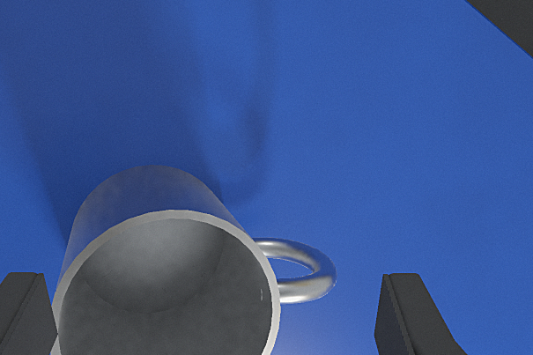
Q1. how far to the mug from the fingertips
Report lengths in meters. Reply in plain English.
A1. Measured from the fingertips, the mug is 0.138 metres away.

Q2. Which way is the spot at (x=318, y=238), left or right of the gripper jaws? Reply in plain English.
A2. The spot at (x=318, y=238) lies to the gripper's right.

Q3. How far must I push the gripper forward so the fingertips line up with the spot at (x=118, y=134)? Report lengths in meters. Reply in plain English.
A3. Ignoring sideways offset, the spot at (x=118, y=134) is ahead of the fingertips along the approach axis by 0.127 metres.

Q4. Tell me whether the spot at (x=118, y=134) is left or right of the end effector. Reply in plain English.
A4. The lateral correction needed for the spot at (x=118, y=134) is to the left.

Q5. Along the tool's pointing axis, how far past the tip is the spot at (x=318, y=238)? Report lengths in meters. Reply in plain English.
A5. Ignoring sideways offset, the spot at (x=318, y=238) is ahead of the fingertips along the approach axis by 0.132 metres.

